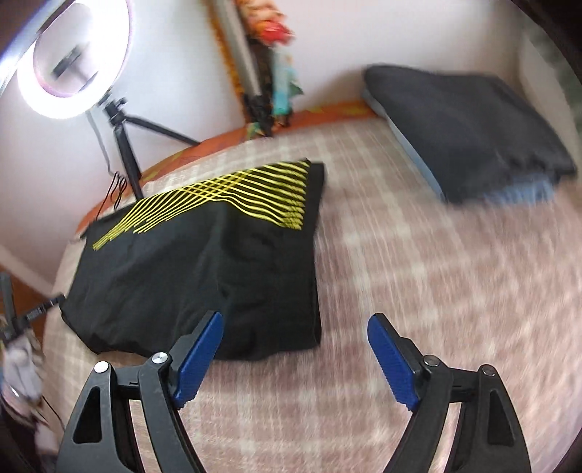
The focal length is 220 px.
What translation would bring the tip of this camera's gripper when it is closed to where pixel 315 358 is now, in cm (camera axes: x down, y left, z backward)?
(3.9, -1.5, -1.8)

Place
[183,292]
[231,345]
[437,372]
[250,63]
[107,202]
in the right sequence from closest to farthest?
[437,372], [231,345], [183,292], [250,63], [107,202]

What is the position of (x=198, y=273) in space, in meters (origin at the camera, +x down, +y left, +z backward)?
(0.020, 0.090, -0.199)

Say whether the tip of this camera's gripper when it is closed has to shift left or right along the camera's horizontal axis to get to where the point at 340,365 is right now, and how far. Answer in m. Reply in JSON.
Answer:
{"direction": "right", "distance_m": 0.031}

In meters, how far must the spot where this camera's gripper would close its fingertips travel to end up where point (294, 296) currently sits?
0.033

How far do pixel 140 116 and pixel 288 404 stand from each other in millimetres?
499

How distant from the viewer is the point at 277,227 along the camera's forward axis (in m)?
0.198

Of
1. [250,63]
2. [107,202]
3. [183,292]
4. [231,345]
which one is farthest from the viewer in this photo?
[107,202]

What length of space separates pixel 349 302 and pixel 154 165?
0.490 metres

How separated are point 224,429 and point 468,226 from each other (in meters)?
0.273

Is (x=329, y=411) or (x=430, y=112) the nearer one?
(x=329, y=411)

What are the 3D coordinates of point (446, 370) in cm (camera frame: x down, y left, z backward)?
(4.3, -5.6, -6.0)

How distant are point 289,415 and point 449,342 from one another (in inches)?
4.97

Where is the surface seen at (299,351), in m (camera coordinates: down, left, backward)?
(0.072, -0.004, -0.152)

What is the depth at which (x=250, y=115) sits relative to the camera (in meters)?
0.307

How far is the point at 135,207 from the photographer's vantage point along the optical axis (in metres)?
0.304

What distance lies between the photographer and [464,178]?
140mm

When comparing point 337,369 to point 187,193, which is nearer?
point 337,369

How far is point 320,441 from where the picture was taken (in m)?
0.114

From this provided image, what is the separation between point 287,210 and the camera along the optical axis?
0.204 meters

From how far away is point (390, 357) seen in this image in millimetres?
82

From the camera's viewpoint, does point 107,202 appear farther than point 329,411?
Yes

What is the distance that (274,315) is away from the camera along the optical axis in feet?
0.520

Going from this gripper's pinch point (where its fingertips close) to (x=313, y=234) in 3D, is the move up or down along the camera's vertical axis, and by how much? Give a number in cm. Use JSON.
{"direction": "up", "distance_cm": 5.1}

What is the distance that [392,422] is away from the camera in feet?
0.356

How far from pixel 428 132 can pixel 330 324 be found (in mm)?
197

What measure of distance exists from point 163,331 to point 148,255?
0.352 ft
